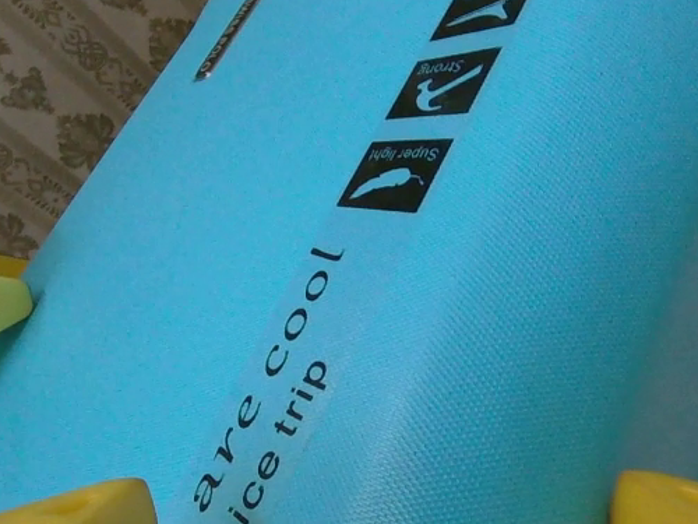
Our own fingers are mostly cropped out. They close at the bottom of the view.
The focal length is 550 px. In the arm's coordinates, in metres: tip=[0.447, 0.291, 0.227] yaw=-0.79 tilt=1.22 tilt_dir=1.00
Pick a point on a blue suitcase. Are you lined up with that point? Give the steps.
Blue suitcase: at (485, 308)
Spot straight below the gripper: (383, 502)
Offset right in the image ~ 0.026 m
Offset up in the image ~ 0.025 m
Image right, in the arm's axes = (cos(yaw), sin(yaw)) = (cos(-0.79), sin(-0.79)) = (0.704, -0.710)
Image up, in the arm's axes = (-sin(yaw), cos(yaw)) = (0.710, 0.704)
Move = offset right * image right + offset up * image up = 0.026 * (0.704, -0.710) + 0.025 * (0.710, 0.704) = (0.036, -0.001) m
Target = tip + move = (0.447, 0.291) + (0.036, -0.001) = (0.483, 0.290) m
Length of the move = sqrt(0.036**2 + (-0.001)**2) = 0.036 m
Lined up (within 0.02 m)? 0.036 >= 0.02, so no
